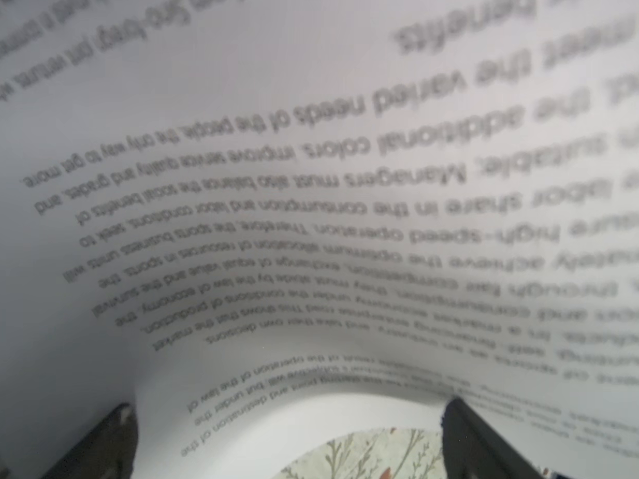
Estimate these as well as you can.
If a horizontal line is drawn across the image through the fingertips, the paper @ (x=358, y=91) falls above it.
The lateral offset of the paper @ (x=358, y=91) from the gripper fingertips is 1.1 cm to the right.
